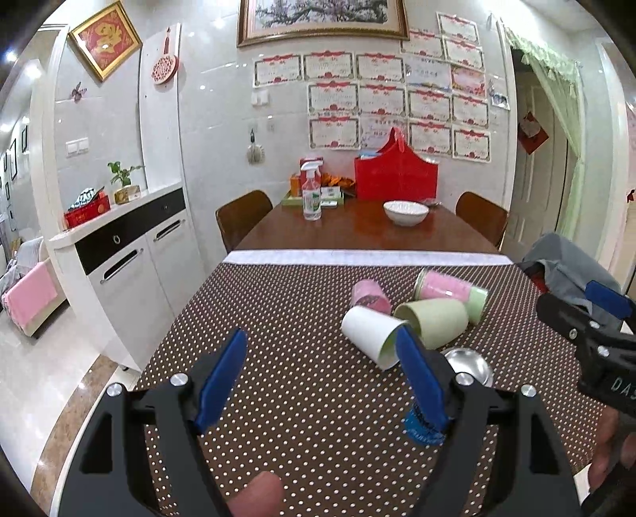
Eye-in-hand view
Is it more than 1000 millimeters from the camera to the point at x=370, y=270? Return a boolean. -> false
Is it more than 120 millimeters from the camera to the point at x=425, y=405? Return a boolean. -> false
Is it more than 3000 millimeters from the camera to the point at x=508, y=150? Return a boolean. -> false
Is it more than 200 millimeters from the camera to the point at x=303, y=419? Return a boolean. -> true
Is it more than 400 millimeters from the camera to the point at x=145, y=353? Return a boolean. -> true
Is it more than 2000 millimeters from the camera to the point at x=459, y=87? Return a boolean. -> false
